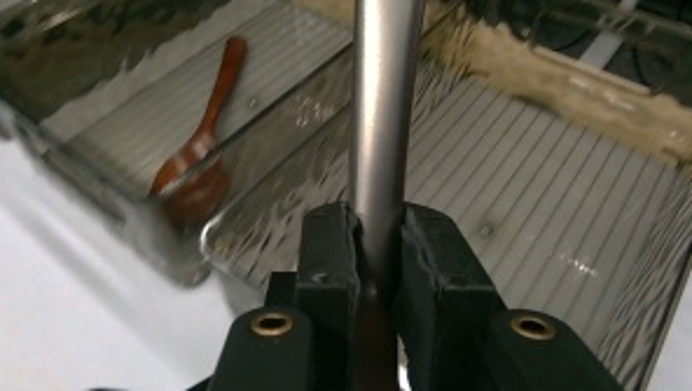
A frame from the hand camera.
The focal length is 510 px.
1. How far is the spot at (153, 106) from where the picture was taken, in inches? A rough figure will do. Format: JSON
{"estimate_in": 14}
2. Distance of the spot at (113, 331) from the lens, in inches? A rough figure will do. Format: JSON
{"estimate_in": 10}
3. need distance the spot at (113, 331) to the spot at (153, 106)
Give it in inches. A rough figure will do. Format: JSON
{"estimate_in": 7}
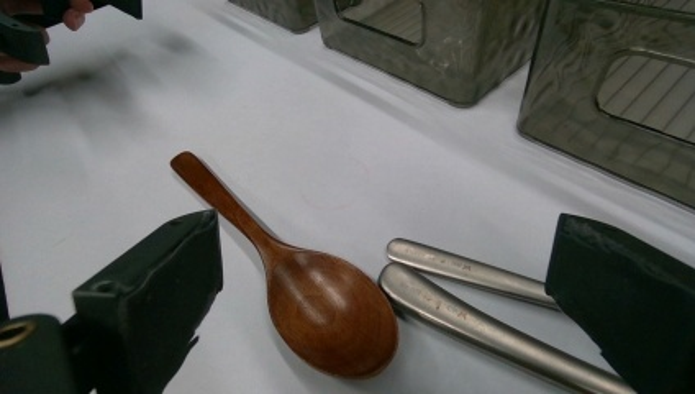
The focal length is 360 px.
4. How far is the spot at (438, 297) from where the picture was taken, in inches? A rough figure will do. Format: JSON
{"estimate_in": 6}
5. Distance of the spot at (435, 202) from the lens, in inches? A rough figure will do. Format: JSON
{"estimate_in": 7}
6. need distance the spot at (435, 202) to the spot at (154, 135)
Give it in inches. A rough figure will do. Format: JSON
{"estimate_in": 8}
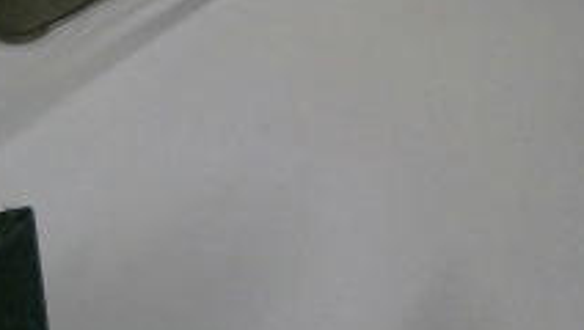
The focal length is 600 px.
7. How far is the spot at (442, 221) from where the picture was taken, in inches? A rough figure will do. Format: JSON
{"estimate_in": 7}
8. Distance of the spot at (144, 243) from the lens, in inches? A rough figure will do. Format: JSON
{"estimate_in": 6}
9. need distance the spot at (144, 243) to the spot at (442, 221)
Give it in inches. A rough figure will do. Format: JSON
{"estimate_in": 4}
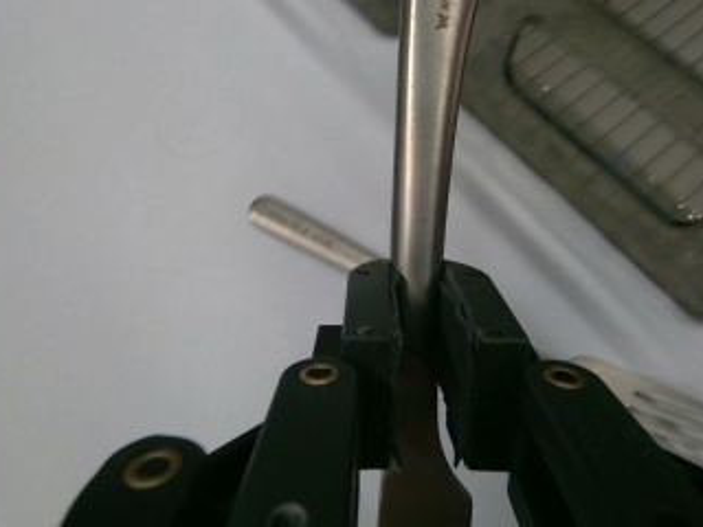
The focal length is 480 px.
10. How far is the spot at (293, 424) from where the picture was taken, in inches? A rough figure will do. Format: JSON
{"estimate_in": 2}
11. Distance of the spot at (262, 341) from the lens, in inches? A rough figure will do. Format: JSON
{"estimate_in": 7}
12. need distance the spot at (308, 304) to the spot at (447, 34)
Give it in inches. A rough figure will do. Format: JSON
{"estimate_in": 5}
